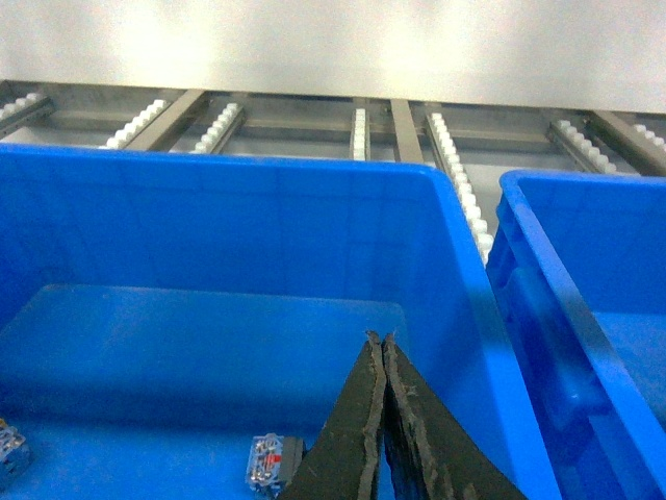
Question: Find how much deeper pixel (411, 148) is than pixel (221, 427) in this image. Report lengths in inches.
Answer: 16

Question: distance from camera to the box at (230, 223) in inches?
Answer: 16

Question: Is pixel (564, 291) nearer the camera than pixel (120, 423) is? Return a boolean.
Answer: true

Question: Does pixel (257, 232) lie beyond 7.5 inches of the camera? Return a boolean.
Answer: true

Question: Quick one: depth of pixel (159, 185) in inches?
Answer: 15

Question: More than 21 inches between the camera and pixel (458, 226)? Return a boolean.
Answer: false

